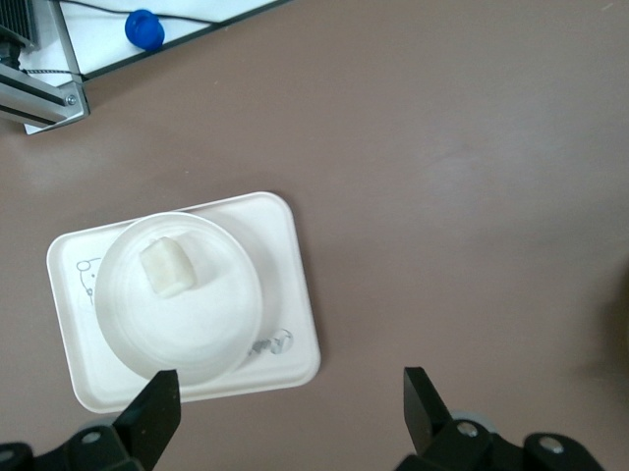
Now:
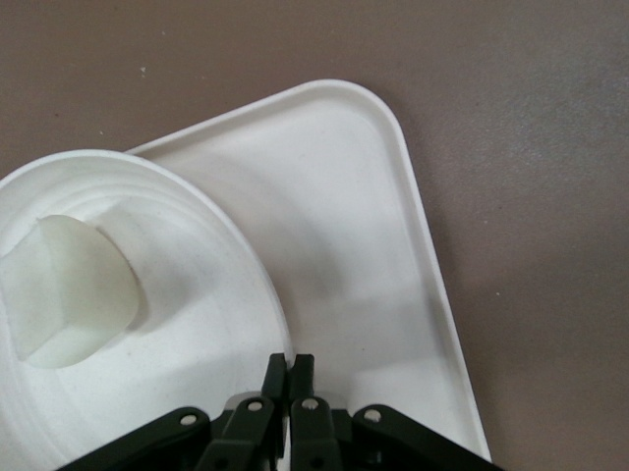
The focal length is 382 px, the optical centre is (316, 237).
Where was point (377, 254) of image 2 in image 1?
[281, 260]
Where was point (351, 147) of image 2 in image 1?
[273, 217]
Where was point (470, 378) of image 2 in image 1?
[313, 311]
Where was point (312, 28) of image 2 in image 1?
[262, 167]
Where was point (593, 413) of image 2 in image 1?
[356, 325]
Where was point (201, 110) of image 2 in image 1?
[213, 193]
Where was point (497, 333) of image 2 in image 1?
[324, 294]
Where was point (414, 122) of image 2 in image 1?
[298, 209]
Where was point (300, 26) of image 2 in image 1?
[257, 165]
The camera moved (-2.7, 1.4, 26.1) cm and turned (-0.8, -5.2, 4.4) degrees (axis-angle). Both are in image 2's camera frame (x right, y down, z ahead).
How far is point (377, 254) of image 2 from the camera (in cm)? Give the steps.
Same point in image 1: (281, 260)
Lens distortion: small
Without the rotation = (281, 260) rotated by (0.8, 5.2, -4.4) degrees = (317, 256)
Disparity in x = 317 − 377 = -60 px
Pixels from centre = 317 − 316 = 1 px
Depth = (focal length × move right − pixels from centre × move ahead) / disparity = (382 × (-2.7) − 1 × 26.1) / (-60) = (-1031.4 − 26.1) / (-60) = -1057.5 / (-60) = 17.6 cm
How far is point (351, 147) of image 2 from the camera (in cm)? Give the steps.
Same point in image 1: (273, 217)
Lens distortion: small
Without the rotation = (273, 217) rotated by (0.8, 5.2, -4.4) degrees = (306, 214)
Disparity in y = 214 − 147 = 67 px
Pixels from centre = 214 − 237 = -23 px
Depth = (focal length × move down − pixels from centre × move ahead) / disparity = (382 × 1.4 − (-23) × 26.1) / 67 = (534.8 − (-600.3)) / 67 = 1135.1 / 67 = 16.9 cm
